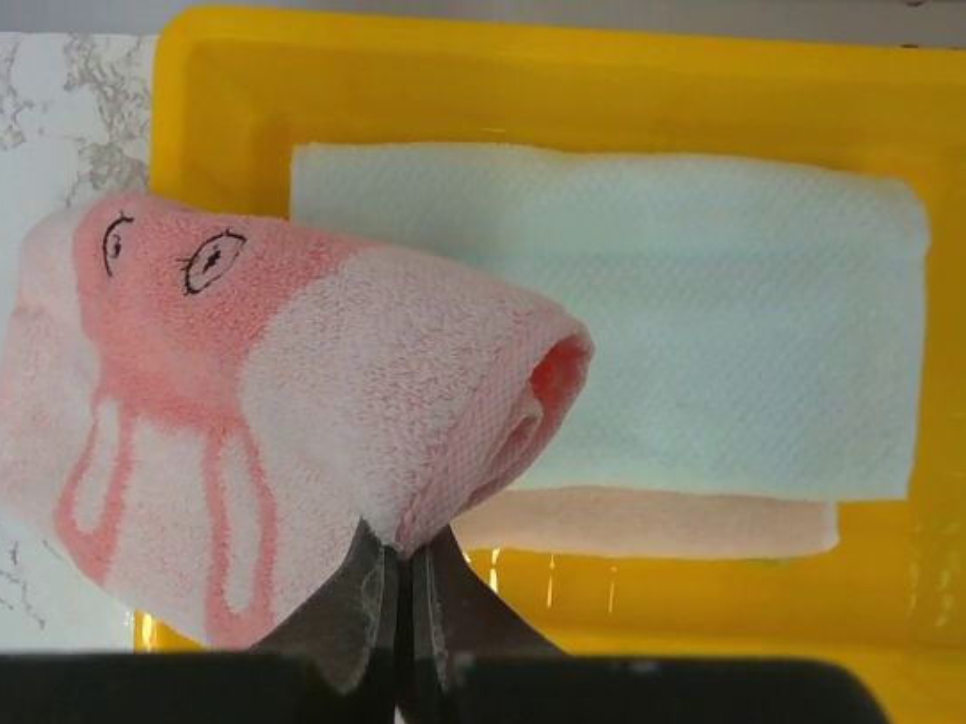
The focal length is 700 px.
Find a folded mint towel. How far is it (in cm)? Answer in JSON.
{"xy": [652, 303], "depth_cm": 26.0}
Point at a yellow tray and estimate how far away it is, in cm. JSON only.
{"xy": [563, 72], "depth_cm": 23.7}
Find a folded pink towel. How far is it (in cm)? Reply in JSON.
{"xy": [260, 401], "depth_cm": 15.9}
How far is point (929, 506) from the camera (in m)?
0.303
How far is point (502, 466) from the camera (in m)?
0.140
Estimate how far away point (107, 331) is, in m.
0.218
